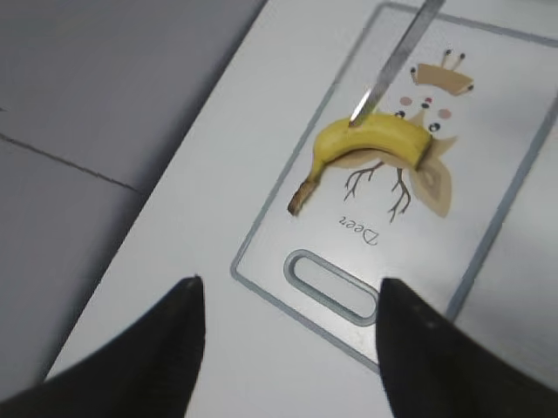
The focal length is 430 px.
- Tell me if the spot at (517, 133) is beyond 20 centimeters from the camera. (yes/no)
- Yes
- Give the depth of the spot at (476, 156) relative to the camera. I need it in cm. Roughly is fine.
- 42 centimeters
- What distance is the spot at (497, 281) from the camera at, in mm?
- 388 millimeters
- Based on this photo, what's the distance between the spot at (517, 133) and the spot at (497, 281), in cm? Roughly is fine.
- 14 centimeters
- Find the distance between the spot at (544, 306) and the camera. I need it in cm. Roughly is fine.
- 37 centimeters
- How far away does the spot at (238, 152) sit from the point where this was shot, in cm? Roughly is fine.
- 53 centimeters
